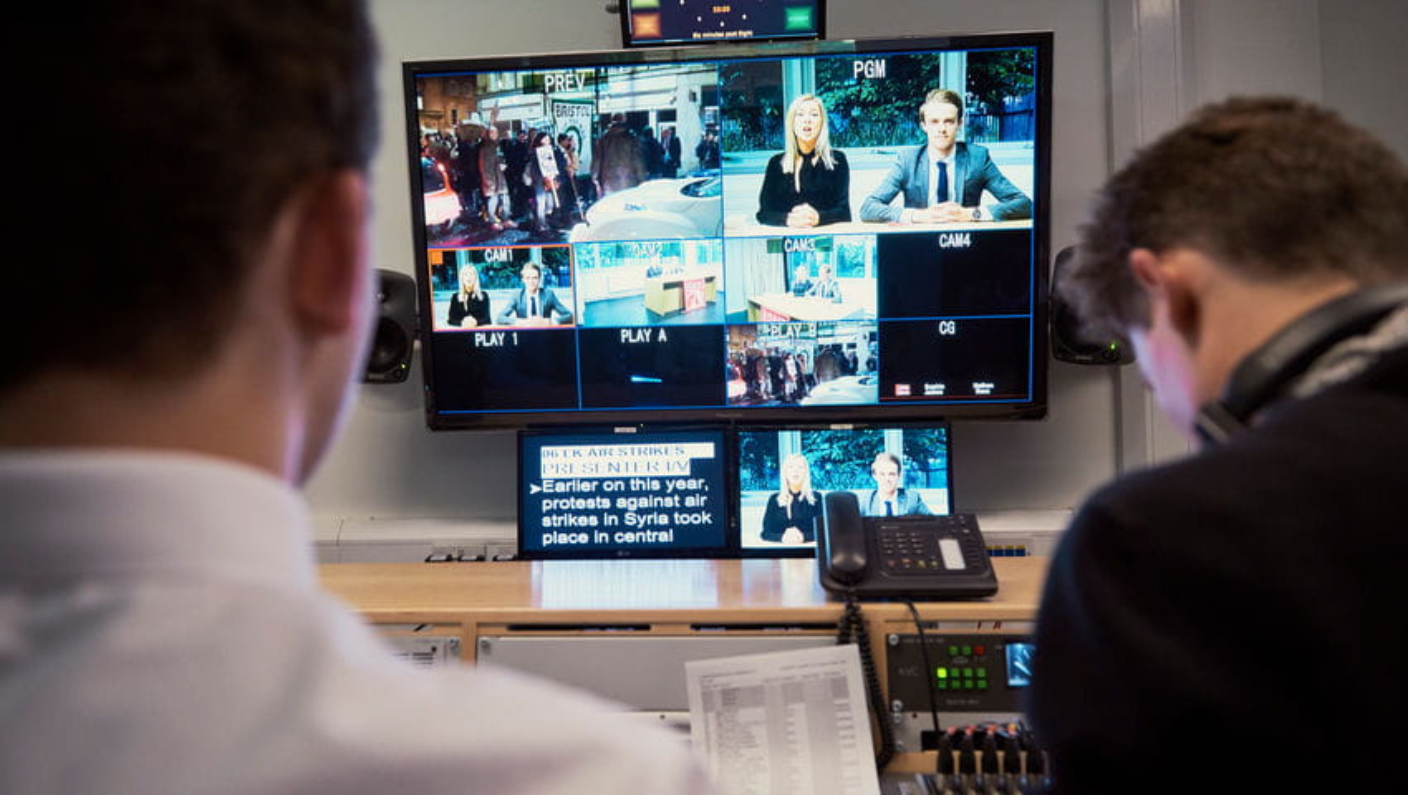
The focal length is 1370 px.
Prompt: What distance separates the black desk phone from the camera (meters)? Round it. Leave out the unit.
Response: 1.9

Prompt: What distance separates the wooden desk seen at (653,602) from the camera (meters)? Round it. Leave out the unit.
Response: 1.8

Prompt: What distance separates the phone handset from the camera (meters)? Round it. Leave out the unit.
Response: 1.8

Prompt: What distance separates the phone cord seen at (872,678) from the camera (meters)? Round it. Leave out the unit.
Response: 1.8

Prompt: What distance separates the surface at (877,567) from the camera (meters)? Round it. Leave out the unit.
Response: 1.8

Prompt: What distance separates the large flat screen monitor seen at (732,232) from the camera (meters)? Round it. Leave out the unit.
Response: 2.9

